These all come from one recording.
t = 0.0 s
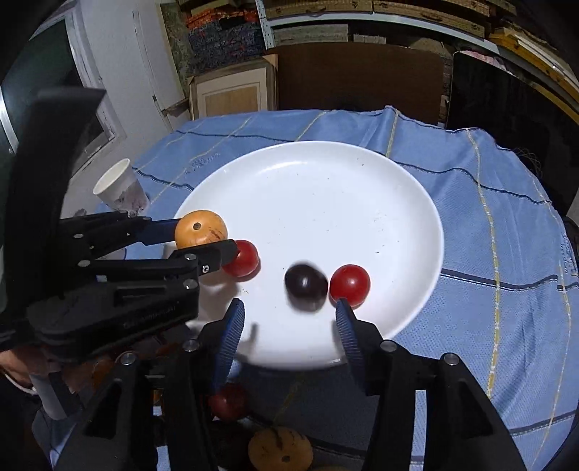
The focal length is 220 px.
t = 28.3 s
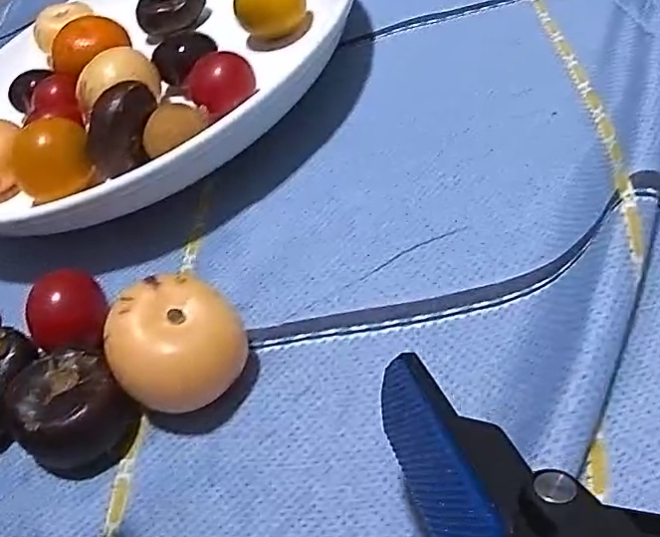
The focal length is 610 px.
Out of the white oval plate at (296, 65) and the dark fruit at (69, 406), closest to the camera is the dark fruit.
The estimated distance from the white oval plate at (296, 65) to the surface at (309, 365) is eleven centimetres.
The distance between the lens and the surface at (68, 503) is sixteen centimetres.
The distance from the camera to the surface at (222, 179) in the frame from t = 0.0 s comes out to twenty-five centimetres.
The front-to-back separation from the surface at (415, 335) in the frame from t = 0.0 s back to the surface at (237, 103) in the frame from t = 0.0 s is ninety-one centimetres.
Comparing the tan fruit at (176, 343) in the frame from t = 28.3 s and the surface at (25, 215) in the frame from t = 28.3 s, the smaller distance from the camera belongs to the tan fruit at (176, 343) in the frame from t = 28.3 s.
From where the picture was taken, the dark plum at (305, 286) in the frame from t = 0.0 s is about fourteen centimetres away.
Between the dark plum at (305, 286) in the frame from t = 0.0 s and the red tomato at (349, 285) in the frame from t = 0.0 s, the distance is three centimetres.
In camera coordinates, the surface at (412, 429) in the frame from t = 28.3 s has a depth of eleven centimetres.
